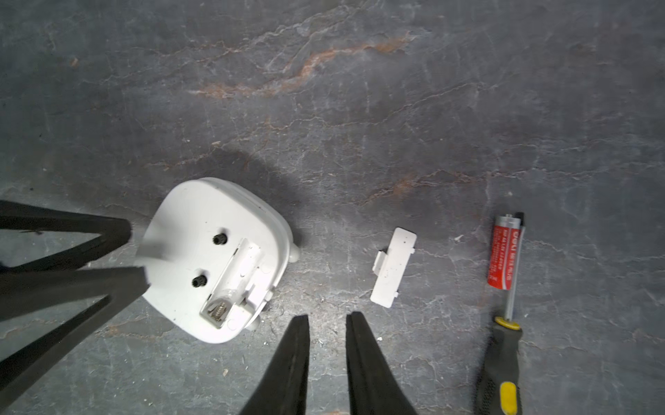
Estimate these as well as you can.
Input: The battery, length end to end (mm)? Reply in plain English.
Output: About 49mm, I think.
